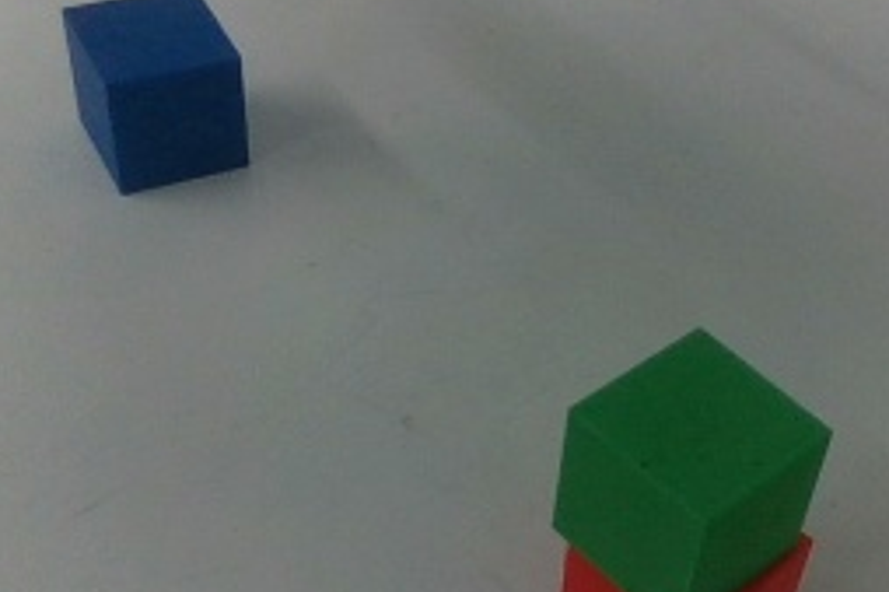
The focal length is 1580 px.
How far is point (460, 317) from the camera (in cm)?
56.4
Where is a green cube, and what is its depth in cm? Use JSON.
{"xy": [694, 446], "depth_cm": 39.7}
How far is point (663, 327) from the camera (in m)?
0.575
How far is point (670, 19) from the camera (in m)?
0.711
